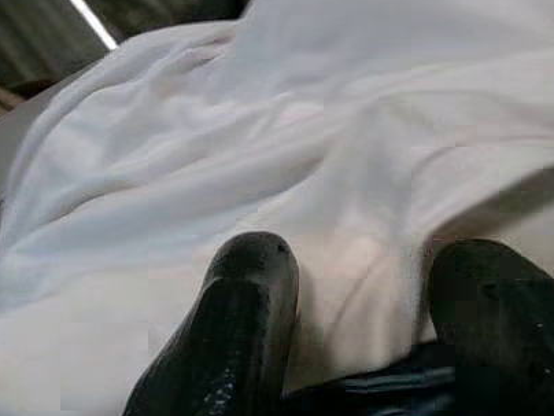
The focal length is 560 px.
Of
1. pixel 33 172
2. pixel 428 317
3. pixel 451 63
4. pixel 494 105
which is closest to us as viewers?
pixel 428 317

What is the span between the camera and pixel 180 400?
62 mm

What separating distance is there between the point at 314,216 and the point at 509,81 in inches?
2.22

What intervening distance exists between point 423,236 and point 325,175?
4.5 cm

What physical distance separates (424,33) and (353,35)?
3.4 centimetres

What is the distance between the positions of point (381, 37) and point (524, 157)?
0.429ft

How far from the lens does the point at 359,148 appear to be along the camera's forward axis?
12.9 cm

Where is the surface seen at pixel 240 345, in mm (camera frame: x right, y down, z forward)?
(-4, 16, 67)

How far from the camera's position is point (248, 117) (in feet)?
0.774

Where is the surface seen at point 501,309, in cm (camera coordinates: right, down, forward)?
(3.0, 1.4, 7.2)

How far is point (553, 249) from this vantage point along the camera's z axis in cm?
9.7

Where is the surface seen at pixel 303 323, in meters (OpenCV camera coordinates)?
(0.005, 0.022, 0.104)

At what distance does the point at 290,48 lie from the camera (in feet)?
0.815

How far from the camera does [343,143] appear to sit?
142 millimetres

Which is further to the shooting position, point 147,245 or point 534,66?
point 147,245

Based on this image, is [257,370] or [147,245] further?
[147,245]

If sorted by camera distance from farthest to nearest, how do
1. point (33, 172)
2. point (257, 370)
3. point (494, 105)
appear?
point (33, 172), point (494, 105), point (257, 370)

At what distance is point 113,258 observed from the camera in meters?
0.194

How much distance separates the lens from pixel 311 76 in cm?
23.3

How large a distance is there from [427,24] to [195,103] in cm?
11.3

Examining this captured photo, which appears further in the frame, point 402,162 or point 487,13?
point 487,13

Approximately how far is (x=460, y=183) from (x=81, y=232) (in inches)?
6.18

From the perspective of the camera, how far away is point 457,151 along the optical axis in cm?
10.2
